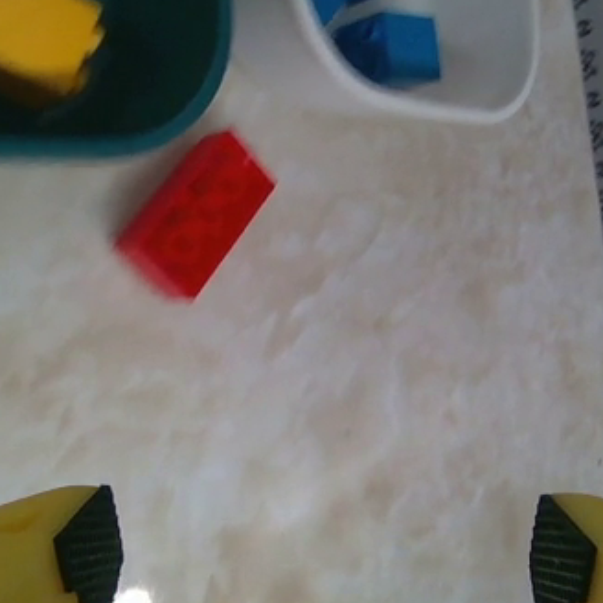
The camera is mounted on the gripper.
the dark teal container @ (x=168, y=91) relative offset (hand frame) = Left 5.3 centimetres, up 1.7 centimetres, forward 17.3 centimetres.
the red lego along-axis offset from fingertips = 18.7 centimetres.
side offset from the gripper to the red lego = Left 5.0 centimetres.
